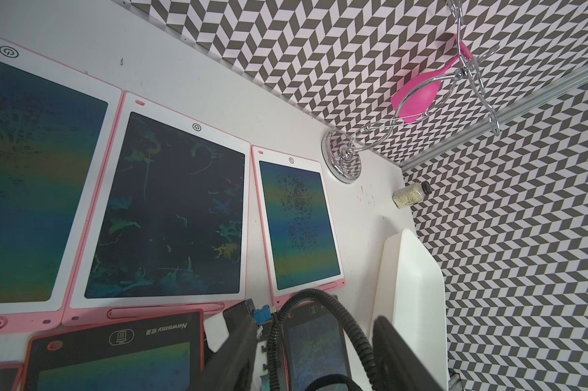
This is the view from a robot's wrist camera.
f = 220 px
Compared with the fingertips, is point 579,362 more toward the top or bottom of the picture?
Point 579,362 is nearer the bottom of the picture than the fingertips.
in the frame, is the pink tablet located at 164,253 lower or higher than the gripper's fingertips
The pink tablet located at 164,253 is higher in the frame.
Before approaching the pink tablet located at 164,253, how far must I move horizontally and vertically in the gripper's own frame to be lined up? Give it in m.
To center the pink tablet located at 164,253 on the tool axis, the gripper moves 0.182 m to the left and 0.098 m down.
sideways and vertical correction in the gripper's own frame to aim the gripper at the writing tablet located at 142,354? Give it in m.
Shift 0.176 m to the left and 0.160 m down.
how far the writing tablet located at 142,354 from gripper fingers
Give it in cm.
It's 25.3 cm.
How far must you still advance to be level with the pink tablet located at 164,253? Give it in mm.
172 mm in the pointing direction.
